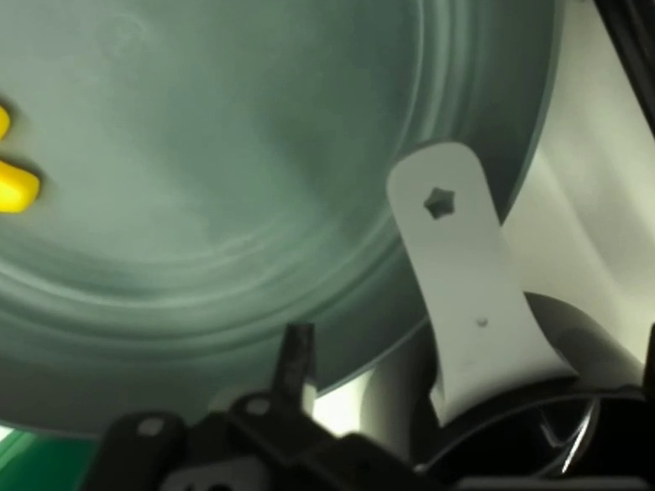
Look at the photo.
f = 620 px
Prompt: Straight-line distance, the grey plate located at <213, 128> to the spot at pixel <550, 178> (m)? No need to be exact.
Response: A string stretched from the grey plate located at <213, 128> to the spot at pixel <550, 178> would measure 0.12 m.

Prompt: Which is the closer of the two, the spot at pixel <511, 291> or the grey plate located at <213, 128>?
Response: Comparing how far the spot at pixel <511, 291> and the grey plate located at <213, 128> are from the camera, the nearer is the spot at pixel <511, 291>.

Prompt: Along the viewing direction, how far away is the spot at pixel <252, 30> (m)? No need to be exact.
Response: The camera depth at the spot at pixel <252, 30> is 0.20 m.

Prompt: Measure how far the spot at pixel <252, 30> and the spot at pixel <517, 363> are from each other. Report lengths in m. No need to be exact.
Response: The direct distance between the spot at pixel <252, 30> and the spot at pixel <517, 363> works out to 0.13 m.

